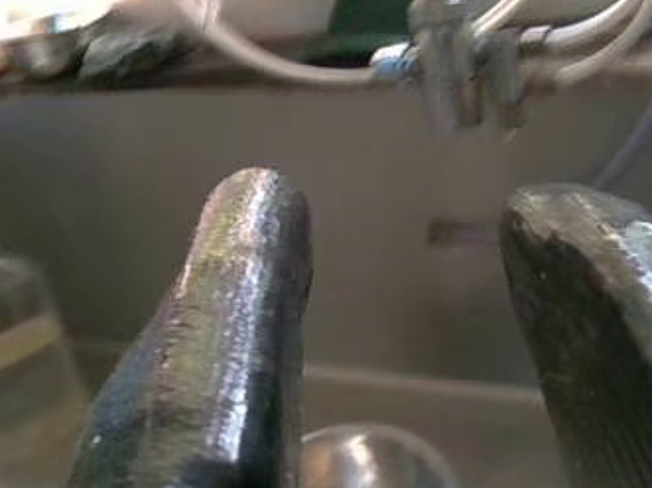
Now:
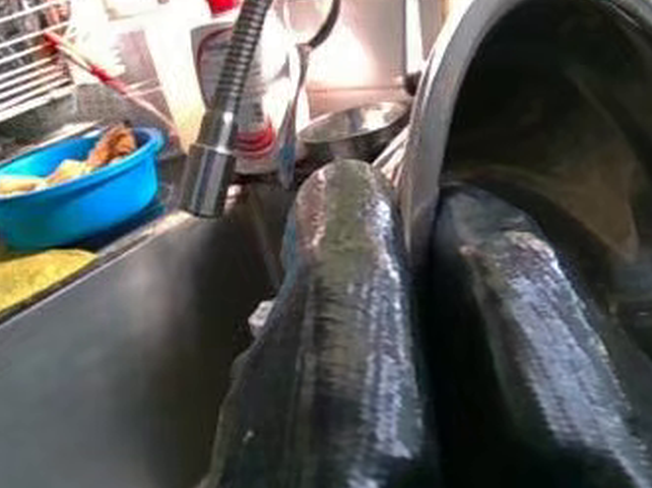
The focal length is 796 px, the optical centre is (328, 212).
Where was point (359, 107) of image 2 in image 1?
[62, 11]
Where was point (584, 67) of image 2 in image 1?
moved
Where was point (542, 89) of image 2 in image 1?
moved
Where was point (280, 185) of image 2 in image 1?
out of view
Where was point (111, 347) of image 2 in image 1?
out of view
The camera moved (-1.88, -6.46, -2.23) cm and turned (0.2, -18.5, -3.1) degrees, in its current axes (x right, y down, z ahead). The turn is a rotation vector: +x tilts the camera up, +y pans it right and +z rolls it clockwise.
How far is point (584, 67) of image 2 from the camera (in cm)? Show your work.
Same point in image 1: it moved, so can't triangulate
Estimated depth ≈ 16.0 cm
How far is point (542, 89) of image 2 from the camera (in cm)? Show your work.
Same point in image 1: it moved, so can't triangulate
Estimated depth ≈ 15.9 cm
